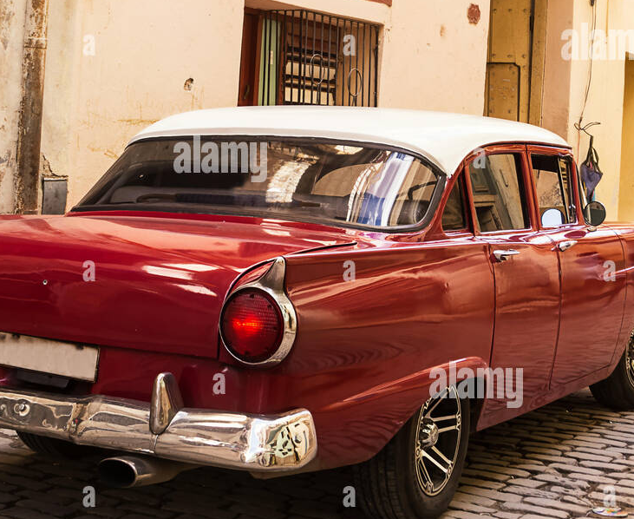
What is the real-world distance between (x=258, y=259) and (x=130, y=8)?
4.43 meters

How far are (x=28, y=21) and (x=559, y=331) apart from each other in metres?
3.50

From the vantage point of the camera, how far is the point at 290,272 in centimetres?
327

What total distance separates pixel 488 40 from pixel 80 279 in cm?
1206

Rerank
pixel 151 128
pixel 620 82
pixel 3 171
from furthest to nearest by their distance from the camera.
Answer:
1. pixel 620 82
2. pixel 3 171
3. pixel 151 128

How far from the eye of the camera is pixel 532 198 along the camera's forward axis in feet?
16.8

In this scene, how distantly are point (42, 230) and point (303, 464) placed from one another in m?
1.18

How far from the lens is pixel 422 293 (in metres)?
3.90

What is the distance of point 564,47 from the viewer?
14.3 meters

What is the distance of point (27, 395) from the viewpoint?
346 centimetres

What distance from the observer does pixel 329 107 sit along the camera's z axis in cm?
496

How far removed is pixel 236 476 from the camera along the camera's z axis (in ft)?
15.4

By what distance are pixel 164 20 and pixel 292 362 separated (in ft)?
15.9

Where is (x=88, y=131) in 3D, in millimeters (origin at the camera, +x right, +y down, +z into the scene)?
(-1424, -798, 7097)

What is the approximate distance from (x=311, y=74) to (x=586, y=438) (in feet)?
15.2

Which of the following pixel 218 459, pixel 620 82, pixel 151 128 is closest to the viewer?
pixel 218 459

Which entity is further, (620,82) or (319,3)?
(620,82)

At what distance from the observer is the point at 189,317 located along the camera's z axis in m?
3.29

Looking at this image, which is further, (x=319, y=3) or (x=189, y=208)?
(x=319, y=3)

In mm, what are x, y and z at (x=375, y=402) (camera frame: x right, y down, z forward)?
(182, 444, 3653)

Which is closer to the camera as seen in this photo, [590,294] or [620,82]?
[590,294]

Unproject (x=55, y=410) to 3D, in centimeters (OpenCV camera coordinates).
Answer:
(-77, 45, 339)

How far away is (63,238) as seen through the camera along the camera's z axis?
142 inches
